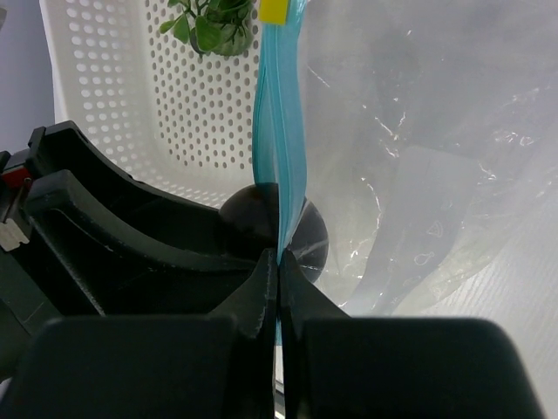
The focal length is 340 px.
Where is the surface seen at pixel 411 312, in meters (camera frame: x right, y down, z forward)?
(0.112, 0.086, 0.295)

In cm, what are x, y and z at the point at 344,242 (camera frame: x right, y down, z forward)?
(5.7, 2.6, 31.1)

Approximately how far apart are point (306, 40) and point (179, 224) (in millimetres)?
188

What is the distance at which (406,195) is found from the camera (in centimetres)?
27.0

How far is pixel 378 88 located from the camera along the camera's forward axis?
261 millimetres

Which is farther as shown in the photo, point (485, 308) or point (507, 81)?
point (485, 308)

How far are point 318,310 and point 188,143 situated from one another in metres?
0.32

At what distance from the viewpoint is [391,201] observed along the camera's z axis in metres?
0.28

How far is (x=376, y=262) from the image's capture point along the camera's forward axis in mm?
300

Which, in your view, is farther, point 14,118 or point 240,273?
point 14,118

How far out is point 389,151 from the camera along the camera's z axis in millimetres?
269

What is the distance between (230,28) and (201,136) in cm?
10.7

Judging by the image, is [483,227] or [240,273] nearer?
[240,273]

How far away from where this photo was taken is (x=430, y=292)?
281 mm

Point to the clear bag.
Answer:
[418,131]

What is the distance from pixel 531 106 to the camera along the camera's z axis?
0.22 meters

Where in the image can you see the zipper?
(279, 131)

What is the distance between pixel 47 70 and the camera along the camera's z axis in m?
0.49

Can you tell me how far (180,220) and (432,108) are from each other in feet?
0.63
